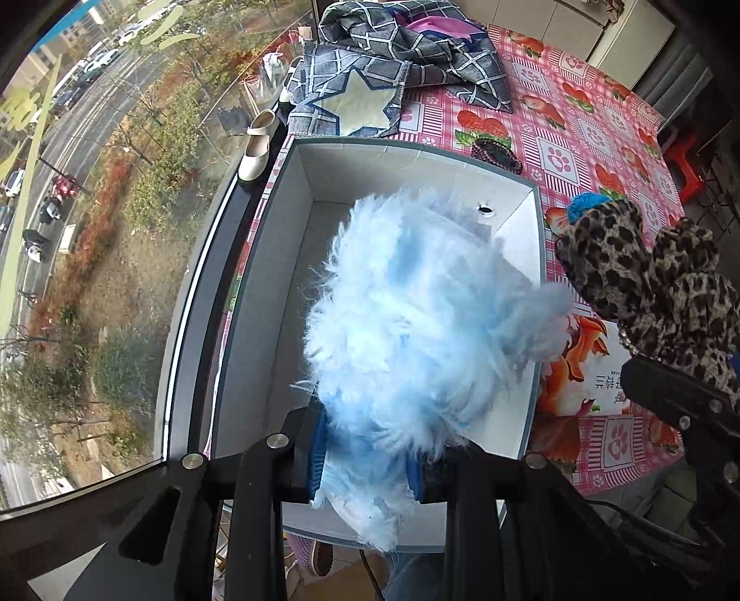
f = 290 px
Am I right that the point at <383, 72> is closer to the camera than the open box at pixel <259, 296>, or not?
no
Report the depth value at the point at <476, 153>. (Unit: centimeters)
24 cm
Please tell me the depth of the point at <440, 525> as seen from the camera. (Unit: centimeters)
17 cm
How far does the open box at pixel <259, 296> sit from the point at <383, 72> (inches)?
13 in
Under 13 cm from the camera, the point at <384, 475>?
yes
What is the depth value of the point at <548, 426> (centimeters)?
24 cm
